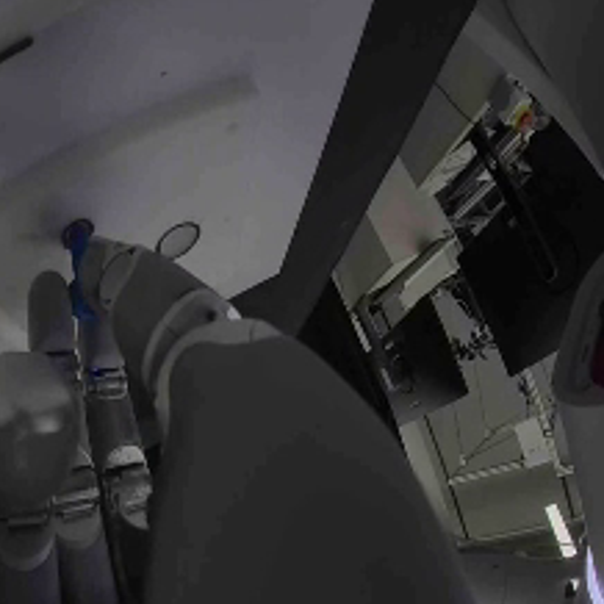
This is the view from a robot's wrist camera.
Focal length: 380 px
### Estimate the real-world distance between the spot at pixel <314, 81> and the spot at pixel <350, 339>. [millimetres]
1286mm

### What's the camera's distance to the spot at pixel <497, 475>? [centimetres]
316.5cm

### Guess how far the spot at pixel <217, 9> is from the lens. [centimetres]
9.8cm

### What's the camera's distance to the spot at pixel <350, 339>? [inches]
55.6in

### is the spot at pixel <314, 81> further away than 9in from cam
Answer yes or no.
no

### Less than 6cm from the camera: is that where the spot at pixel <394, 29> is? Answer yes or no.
no

